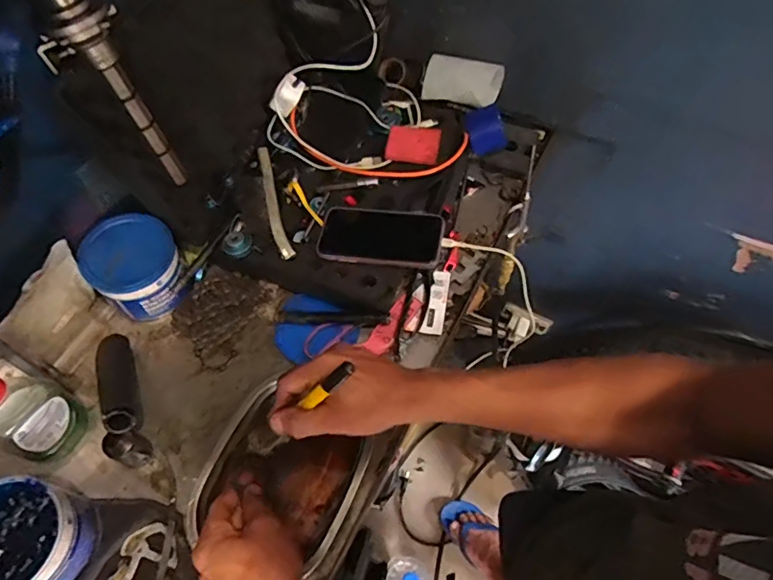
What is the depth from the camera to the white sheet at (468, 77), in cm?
75.9
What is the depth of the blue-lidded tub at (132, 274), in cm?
63.1
